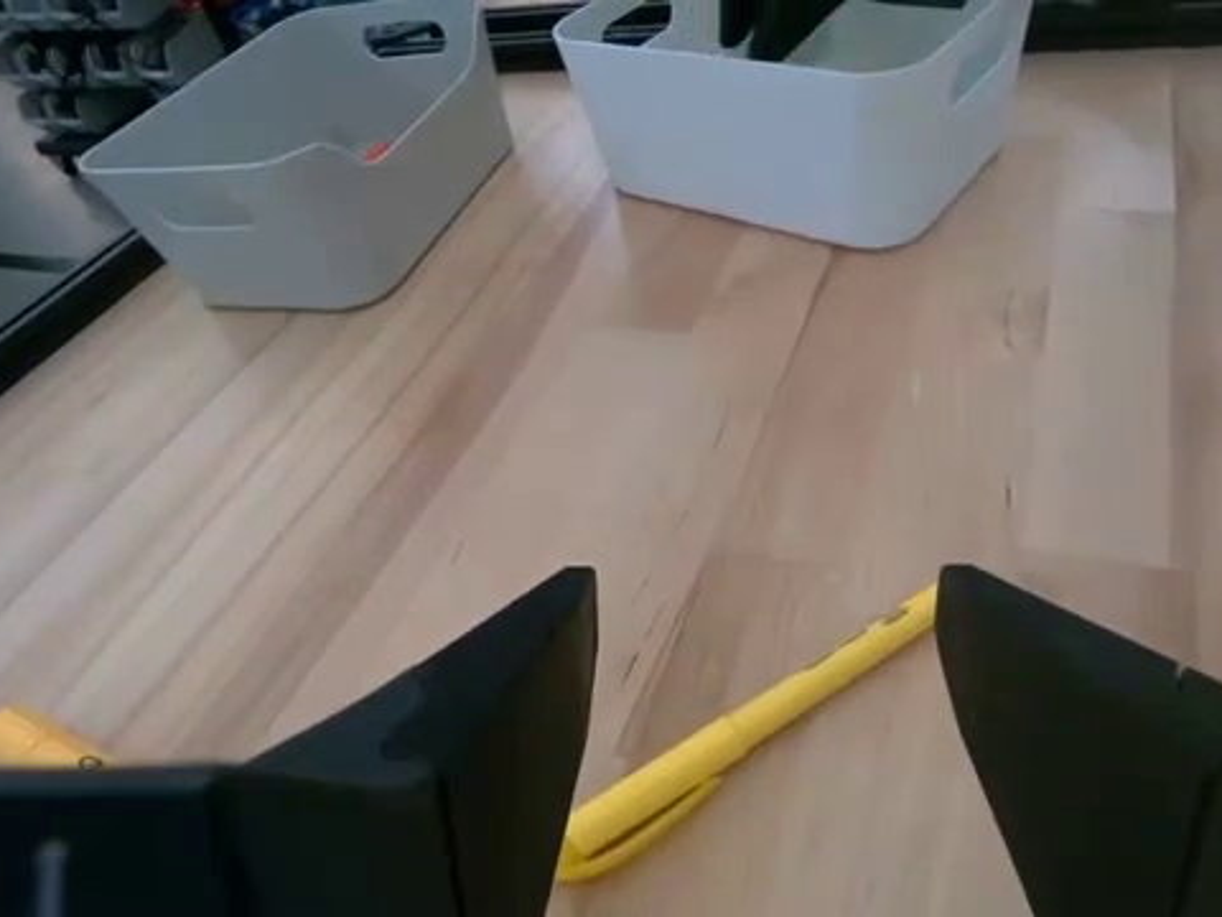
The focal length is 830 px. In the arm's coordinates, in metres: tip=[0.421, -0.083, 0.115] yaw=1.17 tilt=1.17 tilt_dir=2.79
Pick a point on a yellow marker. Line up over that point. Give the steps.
Yellow marker: at (744, 739)
Going straight down, the gripper lands: below the picture
Offset right in the picture ≈ -0.013 m
Offset up in the picture ≈ 0.040 m
Picture right, in the arm's axes = (cos(yaw), sin(yaw)) = (cos(1.17), sin(1.17)) = (0.390, 0.921)
Picture up, in the arm's axes = (-sin(yaw), cos(yaw)) = (-0.921, 0.390)
Move = offset right · picture right + offset up · picture up = -0.013 · (0.390, 0.921) + 0.040 · (-0.921, 0.390) = (-0.042, 0.004) m
New position = tip + move = (0.421, -0.083) + (-0.042, 0.004) = (0.379, -0.079) m
Length of the move = √((-0.042)² + 0.004²) = 0.042 m
Lined up before moving (within 0.02 m)? 0.042 ≥ 0.02, so no
